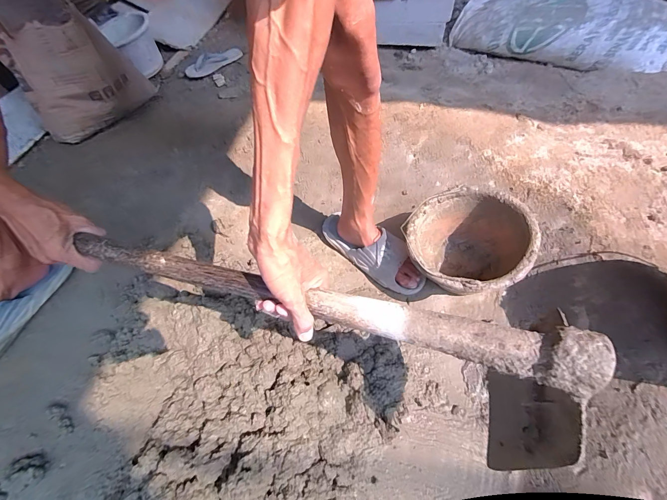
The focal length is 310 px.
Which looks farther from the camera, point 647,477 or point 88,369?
point 88,369

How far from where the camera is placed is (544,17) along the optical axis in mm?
1123

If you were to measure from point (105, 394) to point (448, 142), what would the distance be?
102.0cm

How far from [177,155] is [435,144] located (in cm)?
80.0

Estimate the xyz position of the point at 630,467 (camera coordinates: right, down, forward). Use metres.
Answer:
(0.459, 0.337, 0.481)

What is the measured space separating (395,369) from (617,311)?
46.4 centimetres

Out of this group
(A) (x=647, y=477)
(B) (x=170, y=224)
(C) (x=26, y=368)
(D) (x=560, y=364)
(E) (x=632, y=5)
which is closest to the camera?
(D) (x=560, y=364)

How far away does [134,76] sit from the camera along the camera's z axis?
3.492ft

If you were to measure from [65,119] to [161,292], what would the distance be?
705 millimetres

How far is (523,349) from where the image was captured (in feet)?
1.020

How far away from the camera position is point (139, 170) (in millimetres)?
991

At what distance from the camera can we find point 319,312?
0.373 meters

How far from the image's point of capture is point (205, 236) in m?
0.876

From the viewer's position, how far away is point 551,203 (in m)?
0.790

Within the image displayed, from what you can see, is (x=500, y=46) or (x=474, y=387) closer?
(x=474, y=387)

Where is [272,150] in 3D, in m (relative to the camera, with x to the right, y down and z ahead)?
(-0.062, -0.101, 0.315)

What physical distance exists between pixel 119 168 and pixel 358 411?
102.7 centimetres

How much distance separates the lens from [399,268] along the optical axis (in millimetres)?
777

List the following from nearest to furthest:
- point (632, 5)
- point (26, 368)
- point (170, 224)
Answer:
point (26, 368) < point (170, 224) < point (632, 5)

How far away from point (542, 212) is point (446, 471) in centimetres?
64.0

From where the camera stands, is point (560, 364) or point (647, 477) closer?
point (560, 364)

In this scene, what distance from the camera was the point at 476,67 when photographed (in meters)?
1.179

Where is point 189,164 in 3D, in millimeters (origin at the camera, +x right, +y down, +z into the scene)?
(-452, -268, 977)
